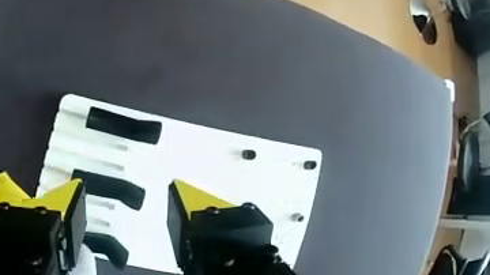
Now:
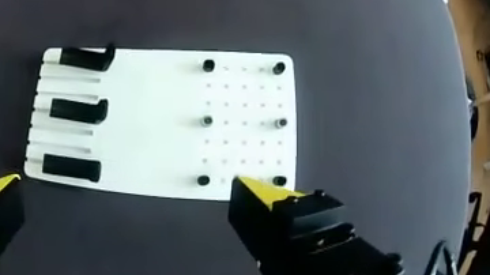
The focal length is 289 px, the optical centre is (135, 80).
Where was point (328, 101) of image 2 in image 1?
[339, 197]
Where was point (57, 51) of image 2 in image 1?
[82, 104]
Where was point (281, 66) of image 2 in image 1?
[312, 163]
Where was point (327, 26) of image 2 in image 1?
[357, 121]
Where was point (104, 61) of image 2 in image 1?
[139, 132]
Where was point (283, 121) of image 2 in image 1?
[300, 217]
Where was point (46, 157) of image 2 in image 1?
hidden
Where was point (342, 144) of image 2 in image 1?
[339, 235]
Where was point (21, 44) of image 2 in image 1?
[29, 75]
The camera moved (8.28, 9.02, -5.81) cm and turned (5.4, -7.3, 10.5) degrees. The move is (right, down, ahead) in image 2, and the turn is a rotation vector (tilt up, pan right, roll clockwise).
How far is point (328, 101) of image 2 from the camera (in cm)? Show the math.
Same point in image 1: (339, 197)
Lens distortion: too large to triangulate
Depth ~ 27.5 cm
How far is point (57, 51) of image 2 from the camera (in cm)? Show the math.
Same point in image 1: (82, 104)
Lens distortion: small
Corrected for the turn = (82, 104) rotated by (-5.4, 7.3, -10.5) degrees = (126, 137)
Disparity in y = 137 - 51 = 86 px
Pixels from centre = 137 - 80 = 57 px
Depth = (focal length * move down - pixels from centre * move ahead) / disparity = (289 * 9.02 - 57 * (-5.81)) / 86 = (2606.78 - (-331.17)) / 86 = 2937.95 / 86 = 34.2 cm
